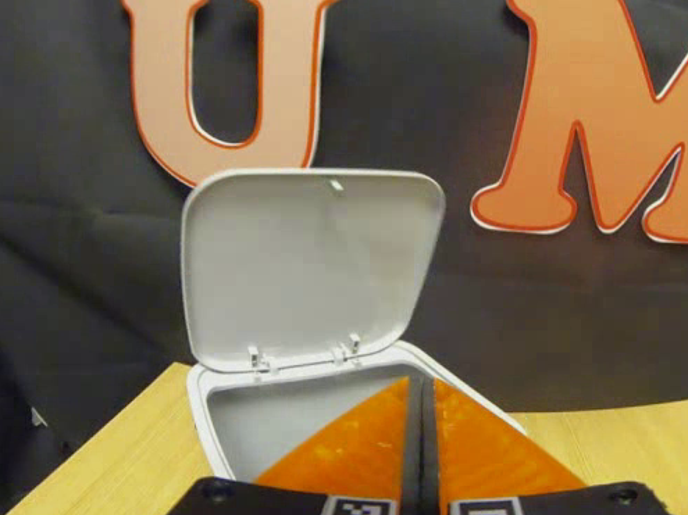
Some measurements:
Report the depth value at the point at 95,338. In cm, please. Approximately 71.1 cm
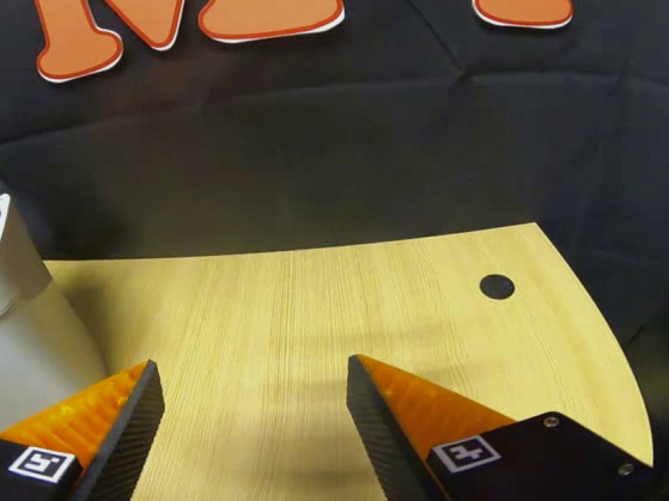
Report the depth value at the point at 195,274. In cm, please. Approximately 56.7 cm
